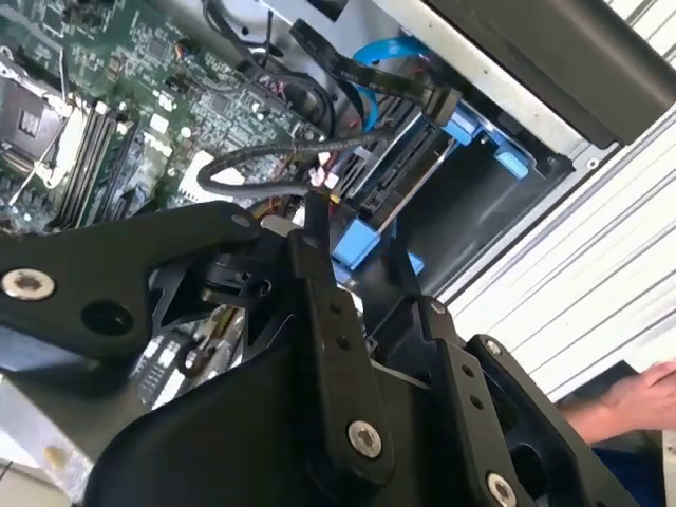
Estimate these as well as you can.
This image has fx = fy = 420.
Of the black connector near 438,107 and the spot at pixel 271,442, the shallower in depth is the spot at pixel 271,442.
In this image, the depth of the disk near 409,174 is roughly 21.0 centimeters.
The camera sees the spot at pixel 489,192 at a depth of 24.1 centimeters.
Of the pair the spot at pixel 108,183 and the spot at pixel 668,348, the one farther out is the spot at pixel 668,348.
Measured in 3D, the distance from the disk near 409,174 to the black connector near 438,107 is 5.4 centimeters.
From the lens, the spot at pixel 340,367 is about 7.8 centimeters away.
The spot at pixel 616,298 sits 39.4 centimeters from the camera.
The spot at pixel 82,171 has a depth from the camera of 36.3 centimeters.
